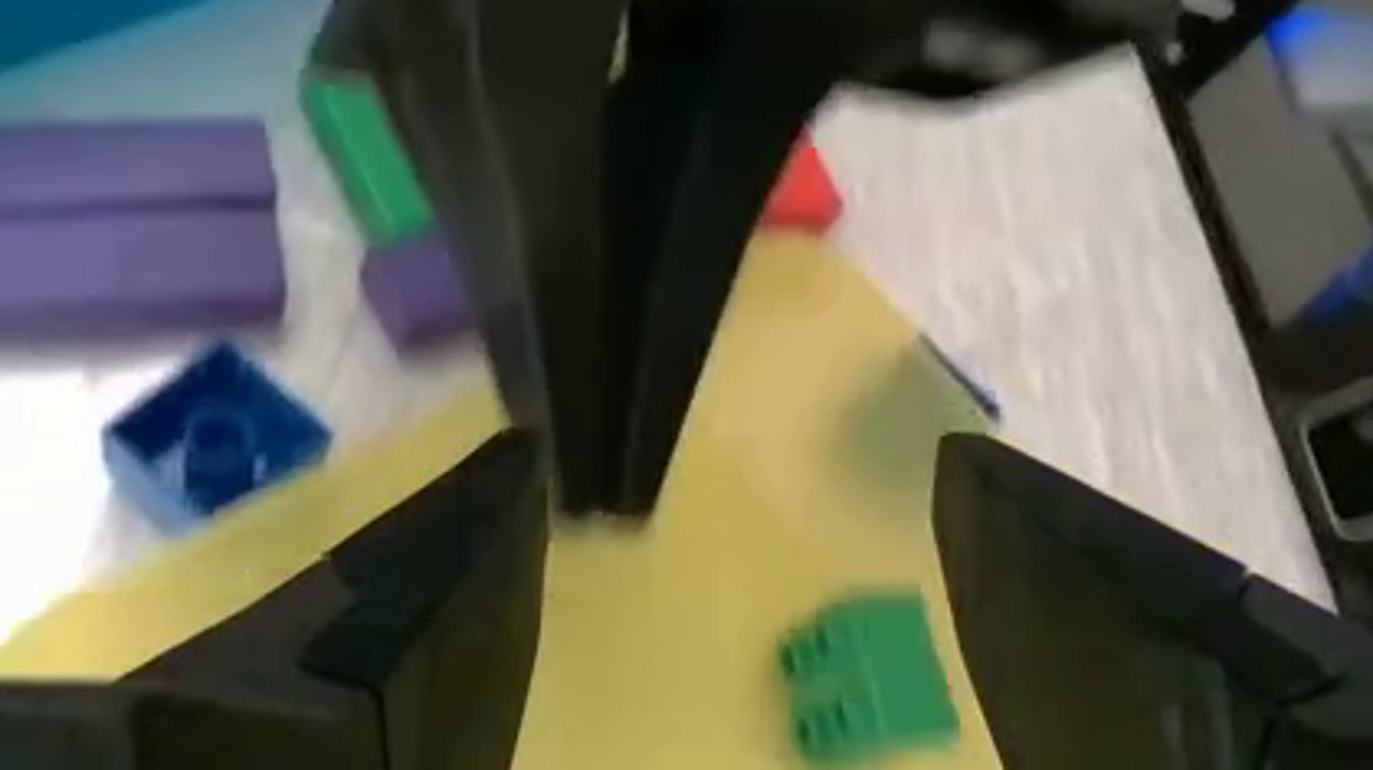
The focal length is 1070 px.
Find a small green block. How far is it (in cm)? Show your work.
Pixel: (870, 673)
Edges: (845, 600), (881, 757)
Size in pixels = √((881 - 845)² + (757 - 600)²) = 161 px
True size ≈ 3.2 cm
Distance from the camera = focal length × true size / size in pixels = 1070 × 3.2 / 161 = 21.3 cm
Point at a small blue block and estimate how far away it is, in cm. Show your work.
Pixel: (217, 430)
Edges: (128, 504), (284, 389)
Size in pixels = √((284 - 128)² + (504 - 389)²) = 194 px
True size ≈ 3.7 cm
Distance from the camera = focal length × true size / size in pixels = 1070 × 3.7 / 194 = 20.4 cm
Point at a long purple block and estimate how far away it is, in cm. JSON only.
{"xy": [90, 270], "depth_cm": 23.0}
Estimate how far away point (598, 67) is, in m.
0.131
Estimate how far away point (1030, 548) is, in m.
0.083
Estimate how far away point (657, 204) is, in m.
0.147
